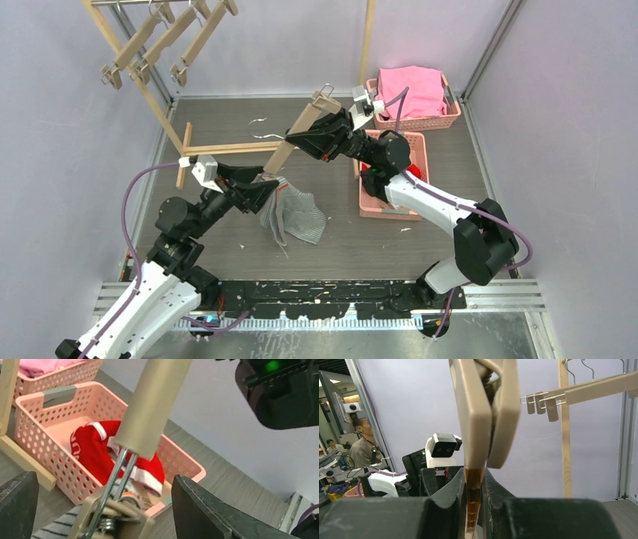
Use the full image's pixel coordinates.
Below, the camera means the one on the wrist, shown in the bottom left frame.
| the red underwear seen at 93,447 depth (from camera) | 52.5 cm |
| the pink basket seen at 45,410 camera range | 61.8 cm |
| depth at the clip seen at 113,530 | 12.9 cm |
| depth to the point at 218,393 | 86.5 cm |
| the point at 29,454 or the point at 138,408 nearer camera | the point at 138,408 |
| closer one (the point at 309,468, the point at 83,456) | the point at 83,456 |
